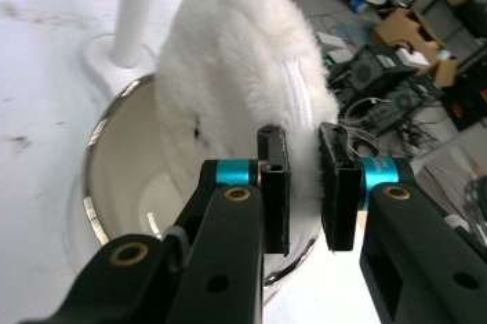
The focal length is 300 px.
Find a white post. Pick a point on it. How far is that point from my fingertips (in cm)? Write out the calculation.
Where the fingertips would meet: pixel (299, 182), depth ~ 11.2 cm
White post: pixel (117, 55), depth ~ 24.0 cm
Forward = object depth - fingertip depth = 24.0 - 11.2 = 12.8 cm
Right of the fingertips ~ -13.6 cm
Down from the fingertips ~ -9.5 cm
Distance = sqrt(forward**2 + right**2 + down**2) = sqrt(12.8**2 + (-13.6)**2 + (-9.5)**2) = 21.0 cm
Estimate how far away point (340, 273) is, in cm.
27.3
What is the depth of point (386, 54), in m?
1.42
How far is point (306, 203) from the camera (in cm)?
11.1
